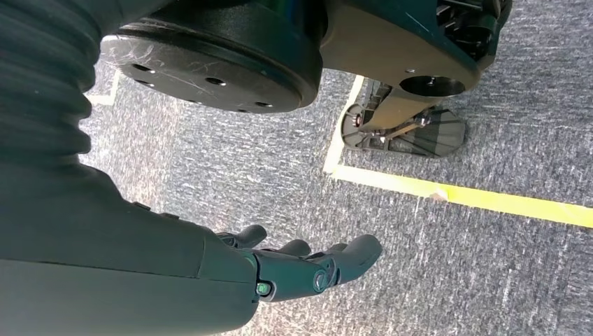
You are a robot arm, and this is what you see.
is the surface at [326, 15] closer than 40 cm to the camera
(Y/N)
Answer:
Y
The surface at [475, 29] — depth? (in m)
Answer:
0.393
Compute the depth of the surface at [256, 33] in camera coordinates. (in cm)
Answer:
17.9
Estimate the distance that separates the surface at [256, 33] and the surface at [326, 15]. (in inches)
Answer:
3.7
